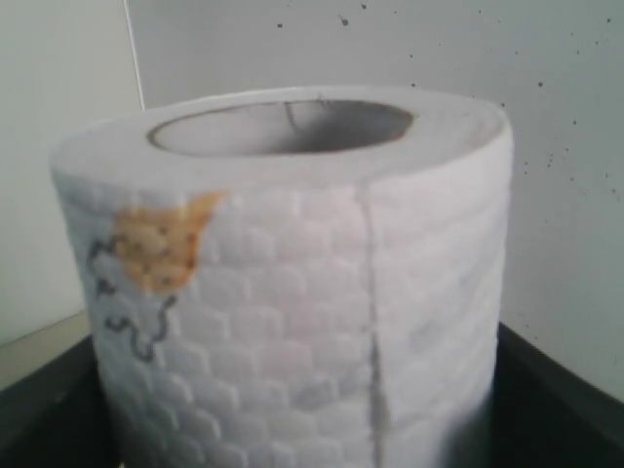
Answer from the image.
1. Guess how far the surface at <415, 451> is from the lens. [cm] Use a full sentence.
The distance from the camera to the surface at <415, 451> is 7.7 cm.
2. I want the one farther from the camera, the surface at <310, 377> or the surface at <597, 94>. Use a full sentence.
Between the surface at <597, 94> and the surface at <310, 377>, the one that lies farther from the camera is the surface at <597, 94>.
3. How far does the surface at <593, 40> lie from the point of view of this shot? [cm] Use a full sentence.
The surface at <593, 40> has a depth from the camera of 35.6 cm.
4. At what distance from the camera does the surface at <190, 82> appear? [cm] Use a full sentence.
The distance from the camera to the surface at <190, 82> is 69.2 cm.
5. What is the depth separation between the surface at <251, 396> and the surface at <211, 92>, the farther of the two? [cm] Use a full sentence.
Behind the surface at <251, 396>, at a greater camera distance, sits the surface at <211, 92>, by 60.2 cm.
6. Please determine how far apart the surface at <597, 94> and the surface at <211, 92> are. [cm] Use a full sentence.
The distance from the surface at <597, 94> to the surface at <211, 92> is 47.3 cm.
